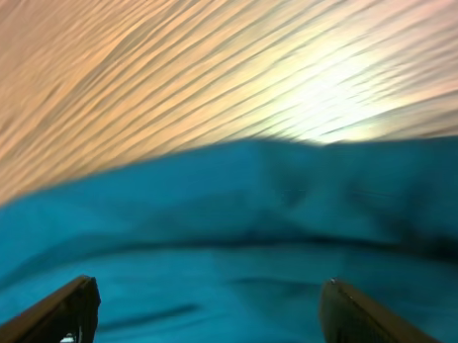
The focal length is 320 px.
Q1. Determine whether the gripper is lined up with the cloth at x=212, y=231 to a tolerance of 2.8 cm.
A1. no

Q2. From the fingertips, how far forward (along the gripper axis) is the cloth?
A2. 10.9 cm

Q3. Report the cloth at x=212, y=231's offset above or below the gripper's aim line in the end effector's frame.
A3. down 5.2 cm

